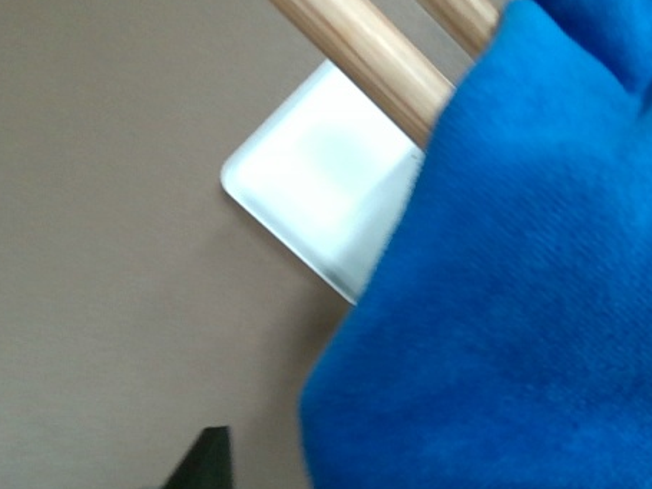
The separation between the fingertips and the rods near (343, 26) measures 4.6 in.
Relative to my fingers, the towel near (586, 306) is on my right.
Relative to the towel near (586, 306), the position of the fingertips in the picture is lower.
